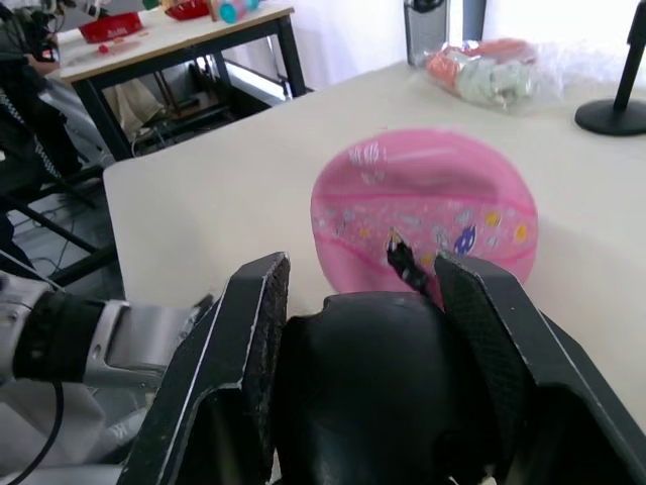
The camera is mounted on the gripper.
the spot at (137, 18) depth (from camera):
152.4 centimetres.
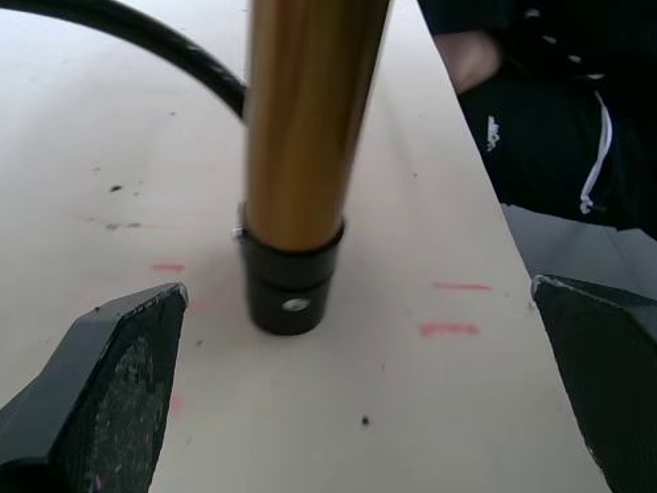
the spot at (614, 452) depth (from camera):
7.8 centimetres.
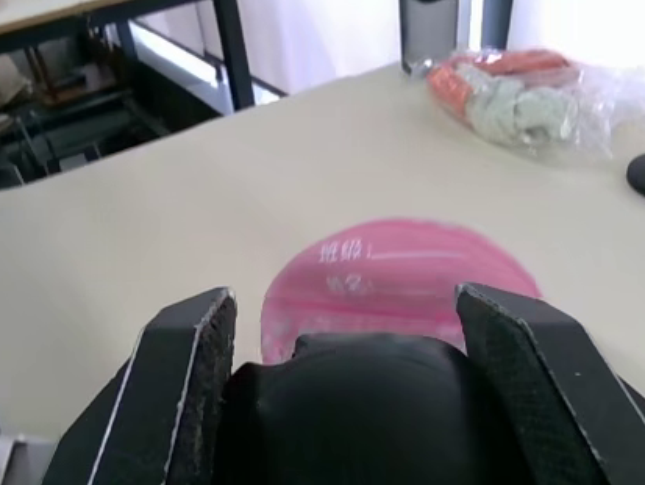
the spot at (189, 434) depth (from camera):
6.4 centimetres.
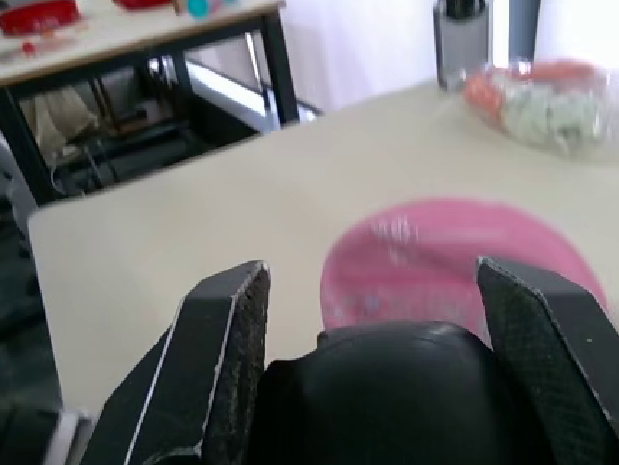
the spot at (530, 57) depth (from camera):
101.2 centimetres.
